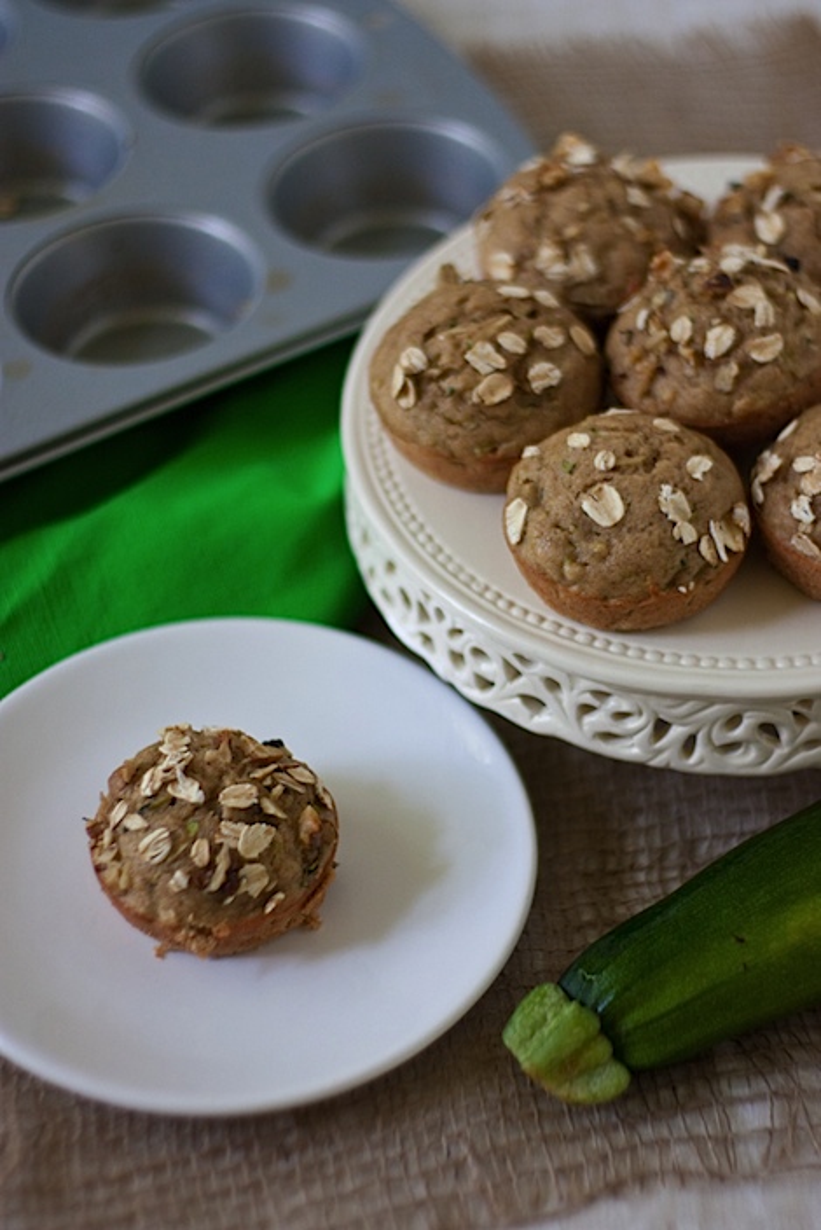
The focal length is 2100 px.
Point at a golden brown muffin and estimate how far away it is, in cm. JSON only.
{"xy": [213, 841], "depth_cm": 58.1}
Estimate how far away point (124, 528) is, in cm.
72.7
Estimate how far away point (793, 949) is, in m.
0.578
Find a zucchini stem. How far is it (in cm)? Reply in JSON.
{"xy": [565, 1047], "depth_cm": 57.5}
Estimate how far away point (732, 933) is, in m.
0.581
